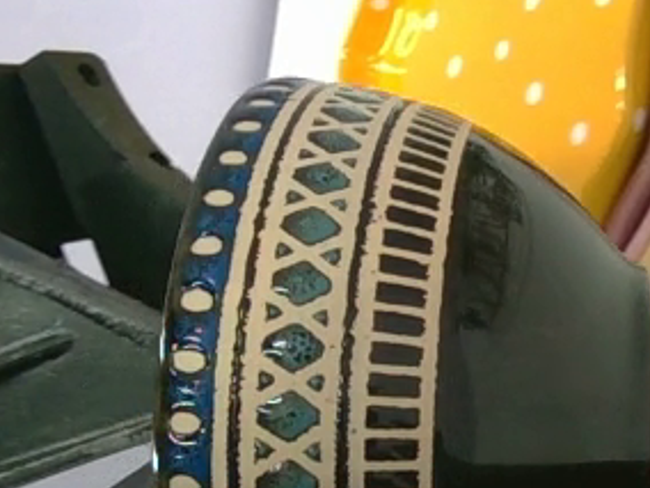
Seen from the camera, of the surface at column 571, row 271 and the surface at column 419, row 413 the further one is the surface at column 571, row 271.
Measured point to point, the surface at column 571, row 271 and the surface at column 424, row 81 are 28.8 cm apart.
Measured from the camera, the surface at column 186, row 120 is 76.4 cm away.
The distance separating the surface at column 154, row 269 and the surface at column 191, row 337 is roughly 14.8 cm.
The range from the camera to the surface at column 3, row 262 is 19.6 cm.
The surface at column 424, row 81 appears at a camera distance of 41.5 cm.
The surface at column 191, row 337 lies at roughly 11.7 cm from the camera.
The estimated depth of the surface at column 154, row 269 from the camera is 26.2 cm.
